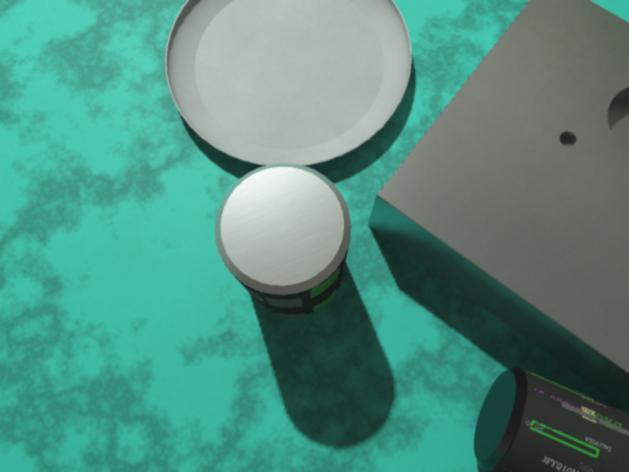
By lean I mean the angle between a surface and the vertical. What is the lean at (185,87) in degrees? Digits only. 66
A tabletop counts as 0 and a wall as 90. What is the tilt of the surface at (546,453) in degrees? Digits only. 18
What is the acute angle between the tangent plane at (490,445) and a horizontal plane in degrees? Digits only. 90
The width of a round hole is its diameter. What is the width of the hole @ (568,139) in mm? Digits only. 11
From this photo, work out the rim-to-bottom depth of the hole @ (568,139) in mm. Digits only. 8
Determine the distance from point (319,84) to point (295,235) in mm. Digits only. 190
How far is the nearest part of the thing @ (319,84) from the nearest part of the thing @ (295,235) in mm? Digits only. 36
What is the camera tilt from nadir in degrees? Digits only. 15
